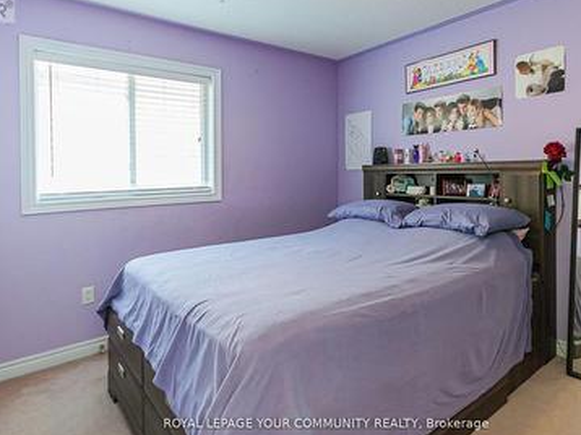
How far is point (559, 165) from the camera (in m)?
2.402
